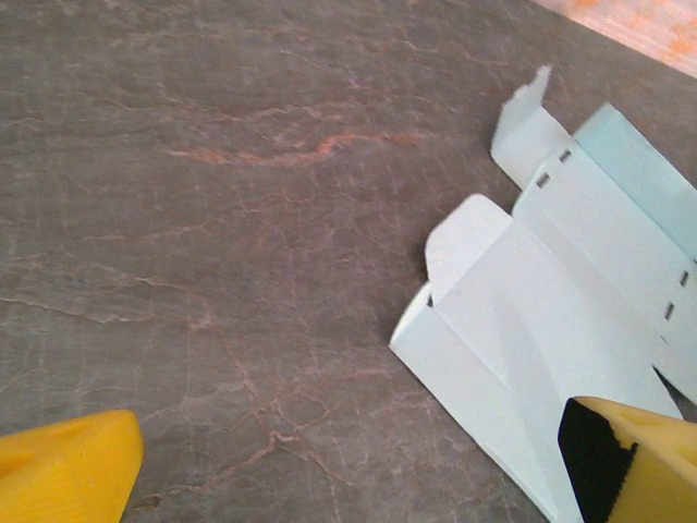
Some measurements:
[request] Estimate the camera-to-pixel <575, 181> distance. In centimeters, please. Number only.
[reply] 36.4
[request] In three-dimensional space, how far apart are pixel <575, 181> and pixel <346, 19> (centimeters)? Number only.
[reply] 23.4
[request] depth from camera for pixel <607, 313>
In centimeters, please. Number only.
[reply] 31.7
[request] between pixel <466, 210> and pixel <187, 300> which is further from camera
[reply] pixel <466, 210>
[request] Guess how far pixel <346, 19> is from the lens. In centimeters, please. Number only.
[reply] 34.3
